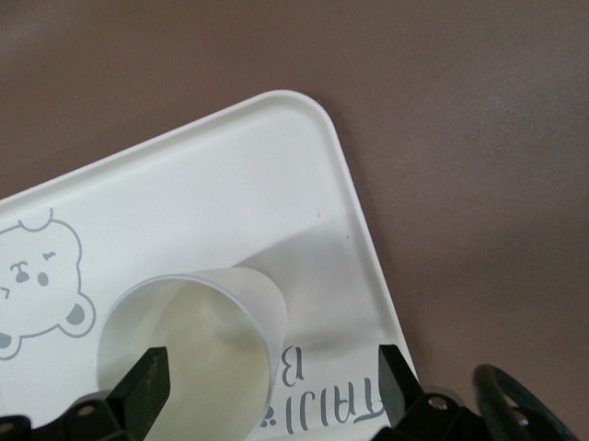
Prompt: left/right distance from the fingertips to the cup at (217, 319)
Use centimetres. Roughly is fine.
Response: 4 centimetres left to line up with the cup at (217, 319).

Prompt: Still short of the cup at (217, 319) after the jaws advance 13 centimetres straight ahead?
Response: No

